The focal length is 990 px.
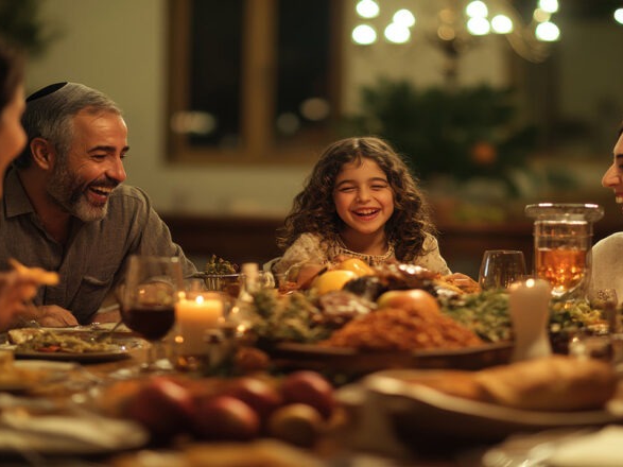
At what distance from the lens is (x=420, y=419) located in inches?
49.2

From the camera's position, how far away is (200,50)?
8.06 m

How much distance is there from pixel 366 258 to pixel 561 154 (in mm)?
4800

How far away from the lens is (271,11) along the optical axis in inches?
315

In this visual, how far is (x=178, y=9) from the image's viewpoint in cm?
798

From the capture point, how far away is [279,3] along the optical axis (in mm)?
8005

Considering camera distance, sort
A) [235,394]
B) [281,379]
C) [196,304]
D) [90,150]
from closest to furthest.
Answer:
[235,394] → [281,379] → [196,304] → [90,150]

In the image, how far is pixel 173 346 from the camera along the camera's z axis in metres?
2.00

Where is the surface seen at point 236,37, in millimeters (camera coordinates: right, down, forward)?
(-612, -1590, 8034)

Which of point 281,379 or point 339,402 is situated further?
point 281,379

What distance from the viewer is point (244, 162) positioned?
8009 millimetres

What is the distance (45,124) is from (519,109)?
15.8ft

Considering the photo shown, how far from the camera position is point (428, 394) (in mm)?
1264

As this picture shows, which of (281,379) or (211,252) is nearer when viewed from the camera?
(281,379)

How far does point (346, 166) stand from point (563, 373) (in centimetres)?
203

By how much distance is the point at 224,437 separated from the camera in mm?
1290

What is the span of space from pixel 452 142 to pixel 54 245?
367 cm

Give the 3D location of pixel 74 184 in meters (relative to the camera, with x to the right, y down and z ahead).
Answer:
(-0.72, -0.15, 3.00)

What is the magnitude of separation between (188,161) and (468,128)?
2627mm

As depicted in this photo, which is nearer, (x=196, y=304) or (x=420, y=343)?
(x=420, y=343)

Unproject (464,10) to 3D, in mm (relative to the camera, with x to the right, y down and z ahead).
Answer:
(1156, -1689, 7456)

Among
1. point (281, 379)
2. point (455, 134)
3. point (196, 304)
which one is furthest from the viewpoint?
point (455, 134)

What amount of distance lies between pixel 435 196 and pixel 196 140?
2335 mm
